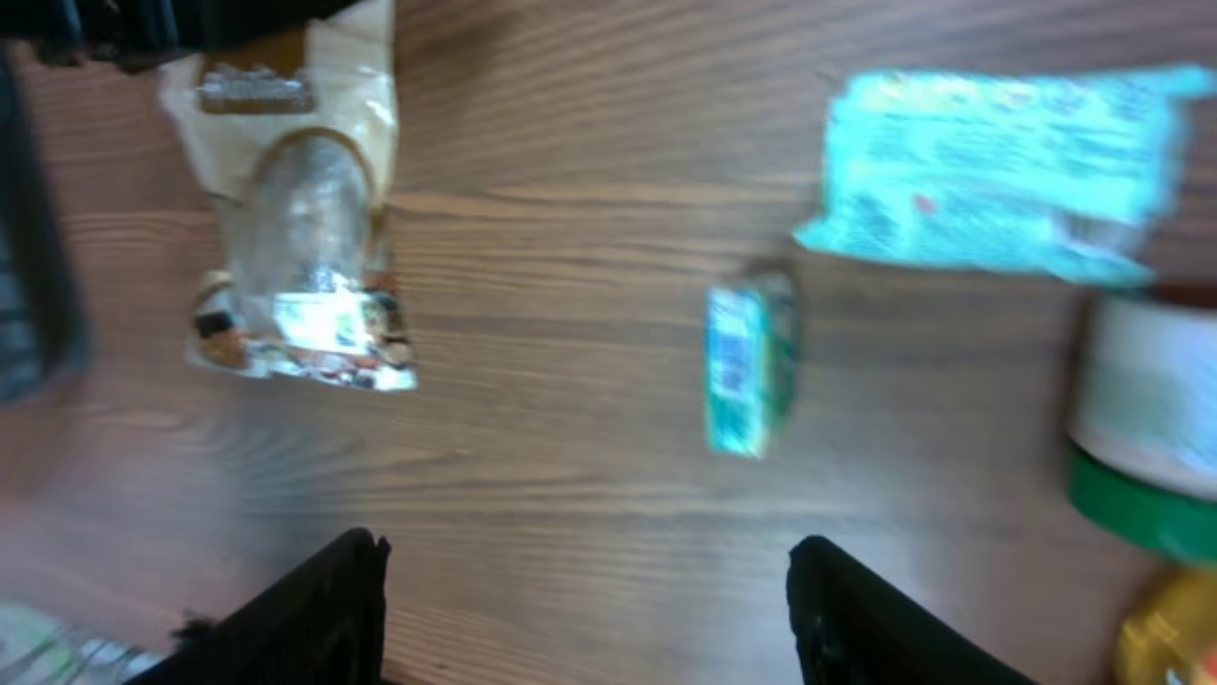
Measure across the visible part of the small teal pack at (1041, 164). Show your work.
Physical span ≈ 12.9 cm
Opposite edges: (827, 144), (1177, 177)
Span in pixels = sqrt((1177 - 827)^2 + (177 - 144)^2) = 352 px
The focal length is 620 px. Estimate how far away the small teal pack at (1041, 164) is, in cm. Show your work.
Distance from the camera = focal length * physical span / span in pixels = 620 * 12.9 / 352 = 22.7 cm
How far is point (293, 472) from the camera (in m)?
0.460
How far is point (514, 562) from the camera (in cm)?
40.1
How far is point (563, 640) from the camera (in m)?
0.401
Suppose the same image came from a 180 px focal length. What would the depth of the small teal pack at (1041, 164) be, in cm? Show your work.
Distance from the camera = focal length * physical span / span in pixels = 180 * 12.9 / 352 = 6.6 cm
